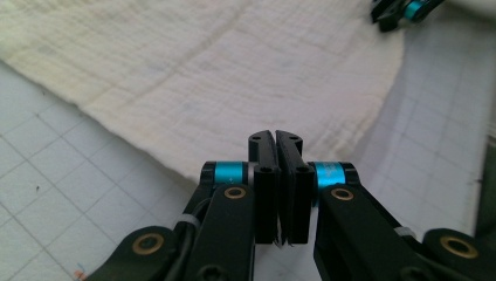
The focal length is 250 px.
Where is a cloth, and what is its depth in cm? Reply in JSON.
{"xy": [193, 73], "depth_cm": 18.6}
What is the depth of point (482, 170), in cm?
16.8
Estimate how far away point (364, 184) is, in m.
0.15
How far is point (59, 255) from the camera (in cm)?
11.4
